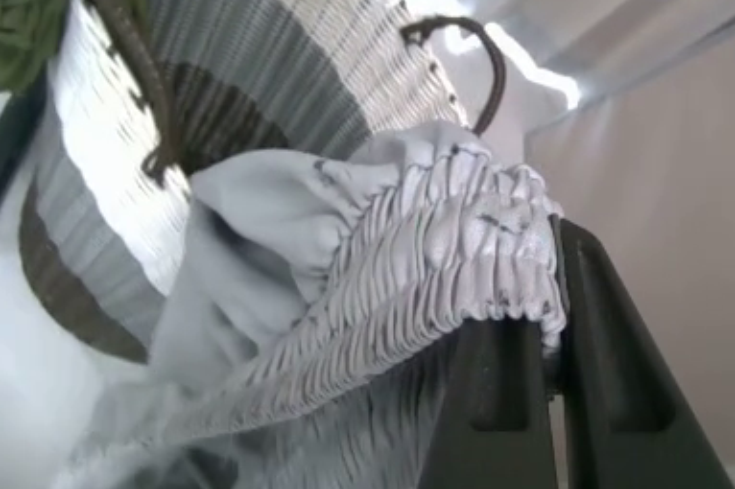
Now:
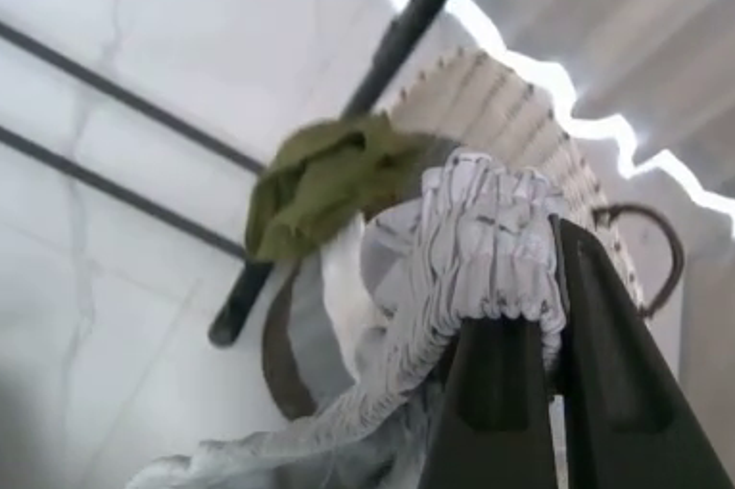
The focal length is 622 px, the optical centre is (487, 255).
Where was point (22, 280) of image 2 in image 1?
out of view
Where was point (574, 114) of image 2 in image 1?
out of view
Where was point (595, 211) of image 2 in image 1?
[405, 30]
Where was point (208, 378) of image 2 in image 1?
out of view
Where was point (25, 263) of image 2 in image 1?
out of view
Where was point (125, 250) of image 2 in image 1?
out of view
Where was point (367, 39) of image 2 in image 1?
out of view
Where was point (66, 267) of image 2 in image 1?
out of view
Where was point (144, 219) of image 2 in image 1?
out of view
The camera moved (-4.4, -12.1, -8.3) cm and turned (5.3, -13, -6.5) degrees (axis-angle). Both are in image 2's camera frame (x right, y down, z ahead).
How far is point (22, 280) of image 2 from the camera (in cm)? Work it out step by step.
Match in image 1: out of view, so can't triangulate
Depth ≈ 79.5 cm
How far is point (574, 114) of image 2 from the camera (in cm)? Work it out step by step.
Match in image 1: out of view, so can't triangulate
Depth ≈ 142.2 cm
